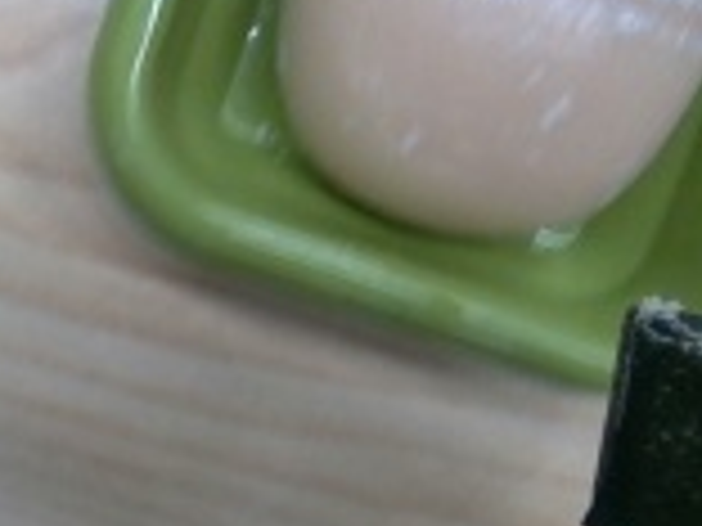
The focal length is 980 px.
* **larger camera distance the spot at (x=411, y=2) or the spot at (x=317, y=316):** The spot at (x=317, y=316).
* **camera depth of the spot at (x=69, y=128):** 15 cm.
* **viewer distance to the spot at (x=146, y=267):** 15 cm.
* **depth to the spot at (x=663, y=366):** 9 cm.
